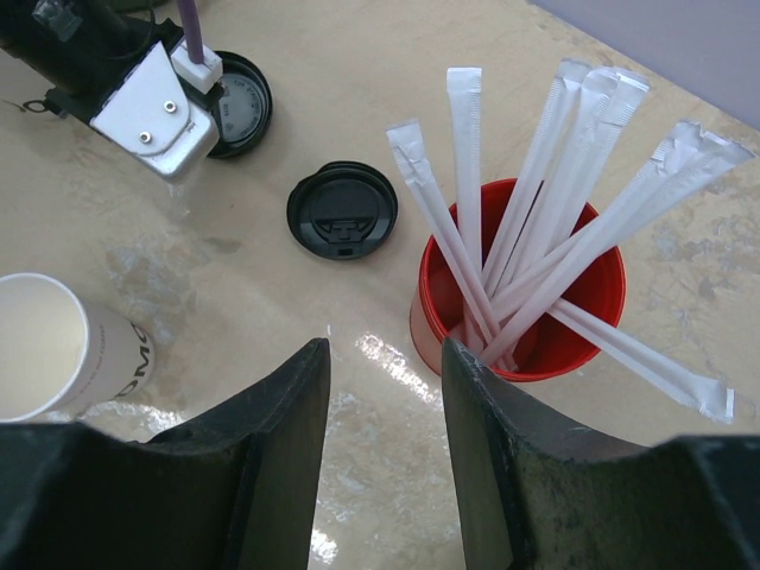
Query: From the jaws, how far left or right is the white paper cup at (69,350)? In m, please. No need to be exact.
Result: left 0.23 m
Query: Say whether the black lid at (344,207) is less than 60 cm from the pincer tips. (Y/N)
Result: Y
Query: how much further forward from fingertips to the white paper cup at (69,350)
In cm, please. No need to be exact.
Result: roughly 10 cm
